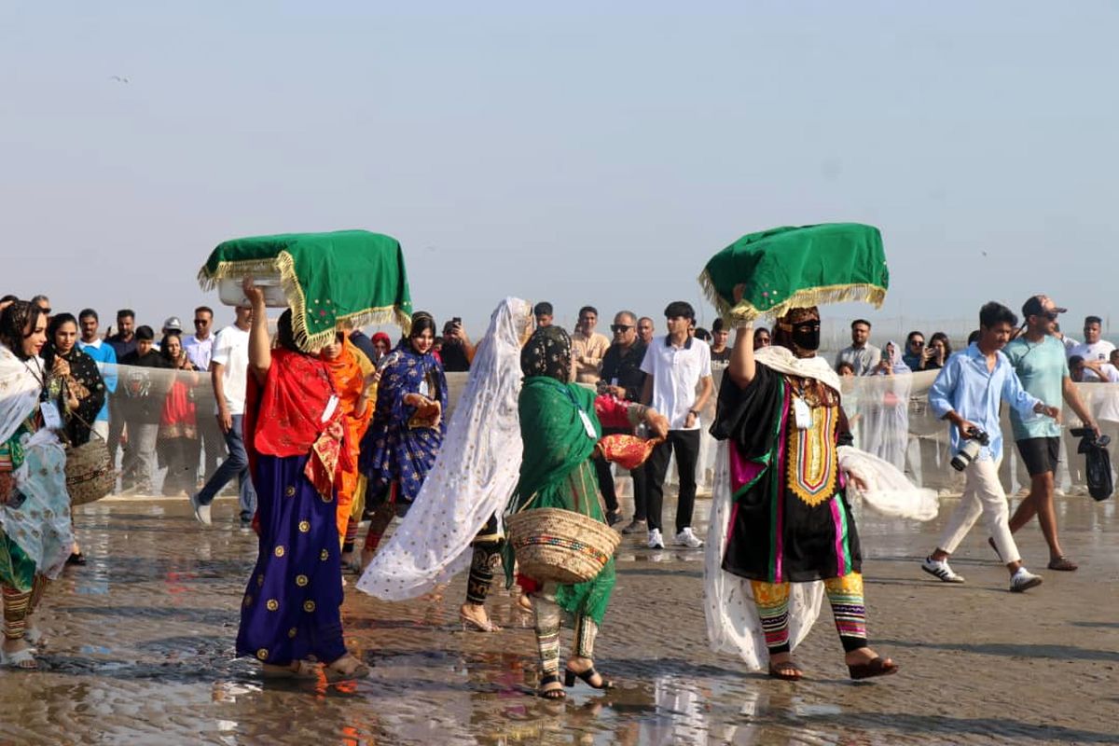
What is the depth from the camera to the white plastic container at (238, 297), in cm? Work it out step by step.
Edges: (216, 290), (285, 293)
Physical span across the line of sight ≈ 33.1 cm
Span in pixels = √((285 − 216)² + (293 − 290)²) = 69 px
Focal length ≈ 1510 px
Depth = focal length × physical span / span in pixels = 1510 × 33.1 / 69 = 724.4 cm
